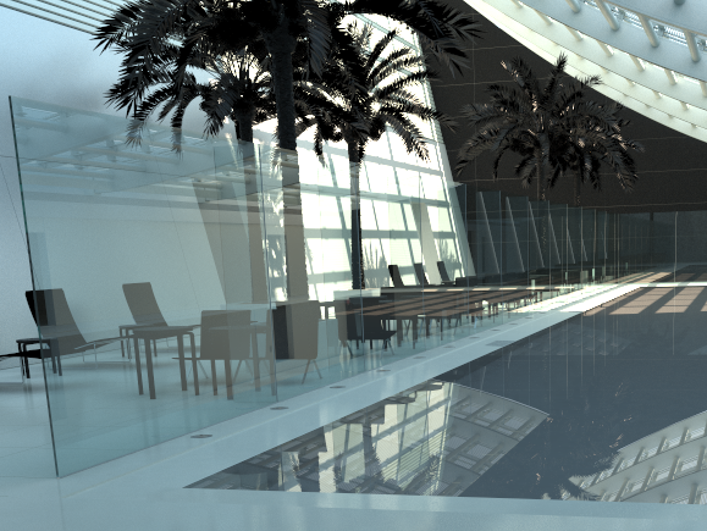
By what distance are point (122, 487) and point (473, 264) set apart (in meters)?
13.1

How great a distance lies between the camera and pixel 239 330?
1089cm

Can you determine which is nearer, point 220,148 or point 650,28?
point 220,148

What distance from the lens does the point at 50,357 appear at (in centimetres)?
799

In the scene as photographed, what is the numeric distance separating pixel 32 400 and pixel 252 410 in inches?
124

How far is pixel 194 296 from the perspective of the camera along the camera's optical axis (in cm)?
1008

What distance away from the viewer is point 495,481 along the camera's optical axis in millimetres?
7315

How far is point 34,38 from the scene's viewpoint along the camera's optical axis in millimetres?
20352

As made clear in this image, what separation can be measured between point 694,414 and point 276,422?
4.00m

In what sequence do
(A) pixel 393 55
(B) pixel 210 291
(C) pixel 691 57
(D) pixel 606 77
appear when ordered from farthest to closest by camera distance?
(D) pixel 606 77 > (A) pixel 393 55 > (C) pixel 691 57 > (B) pixel 210 291

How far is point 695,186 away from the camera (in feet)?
139

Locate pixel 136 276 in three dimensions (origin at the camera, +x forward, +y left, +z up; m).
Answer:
(9.17, 1.78, -0.11)

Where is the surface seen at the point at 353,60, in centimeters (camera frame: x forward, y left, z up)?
(1685, -3, 290)

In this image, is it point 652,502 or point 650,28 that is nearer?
point 652,502

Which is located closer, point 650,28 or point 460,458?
point 460,458

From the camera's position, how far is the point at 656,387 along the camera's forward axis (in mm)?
11893

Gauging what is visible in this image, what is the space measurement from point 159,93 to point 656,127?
26.0 m

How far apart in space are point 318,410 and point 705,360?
6186 millimetres

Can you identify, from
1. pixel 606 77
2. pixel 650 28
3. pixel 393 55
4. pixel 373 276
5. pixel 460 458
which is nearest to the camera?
pixel 460 458

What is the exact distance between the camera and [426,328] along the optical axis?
17058 mm

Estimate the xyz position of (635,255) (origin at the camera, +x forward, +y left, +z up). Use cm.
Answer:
(4182, -1090, 43)

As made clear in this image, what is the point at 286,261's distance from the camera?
12.1 metres

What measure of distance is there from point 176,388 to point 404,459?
2.42 metres
